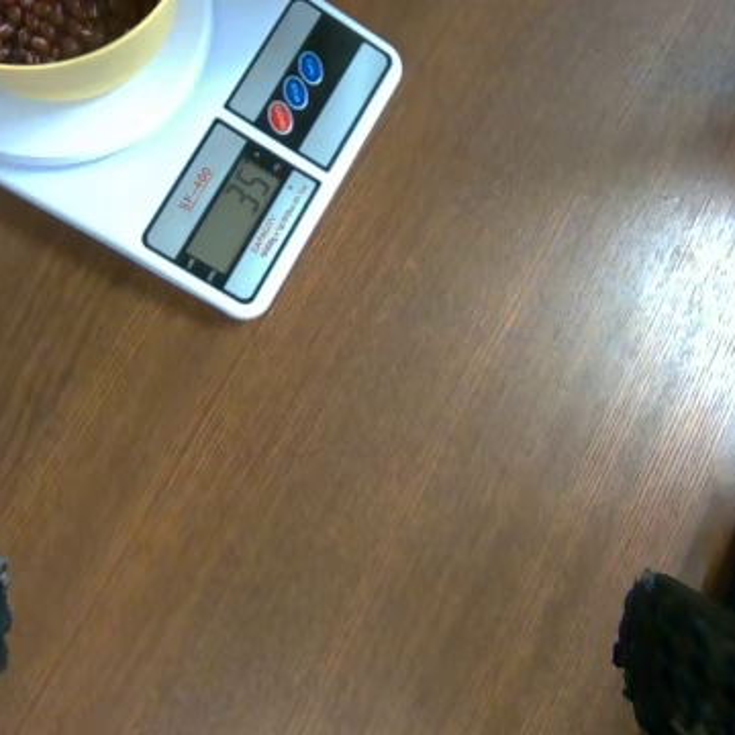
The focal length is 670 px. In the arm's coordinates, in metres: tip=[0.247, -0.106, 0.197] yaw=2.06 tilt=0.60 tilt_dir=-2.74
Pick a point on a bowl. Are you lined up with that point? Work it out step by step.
Bowl: at (82, 78)
Where the gripper would land if lowered straight down: (294, 508)
Error right in the image ≈ -0.083 m
Error up in the image ≈ 0.165 m
Image right, in the arm's axes = (cos(yaw), sin(yaw)) = (cos(2.06), sin(2.06)) = (-0.470, 0.883)
Image up, in the arm's axes = (-sin(yaw), cos(yaw)) = (-0.883, -0.470)
Move = error right * image right + error up * image up = -0.083 * (-0.470, 0.883) + 0.165 * (-0.883, -0.470) = (-0.107, -0.151) m
Target = tip + move = (0.247, -0.106) + (-0.107, -0.151) = (0.140, -0.257) m
Length of the move = sqrt((-0.107)^2 + (-0.151)^2) = 0.185 m
Lined up (within 0.02 m)? 0.185 >= 0.02, so no
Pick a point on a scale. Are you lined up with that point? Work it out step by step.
Scale: at (190, 166)
Where the gripper would land if lowered straight down: (294, 508)
Error right in the image ≈ -0.048 m
Error up in the image ≈ 0.150 m
Image right, in the arm's axes = (cos(yaw), sin(yaw)) = (cos(2.06), sin(2.06)) = (-0.470, 0.883)
Image up, in the arm's axes = (-sin(yaw), cos(yaw)) = (-0.883, -0.470)
Move = error right * image right + error up * image up = -0.048 * (-0.470, 0.883) + 0.150 * (-0.883, -0.470) = (-0.110, -0.113) m
Target = tip + move = (0.247, -0.106) + (-0.110, -0.113) = (0.137, -0.219) m
Length of the move = sqrt((-0.110)^2 + (-0.113)^2) = 0.158 m
Lined up (within 0.02 m)? 0.158 >= 0.02, so no
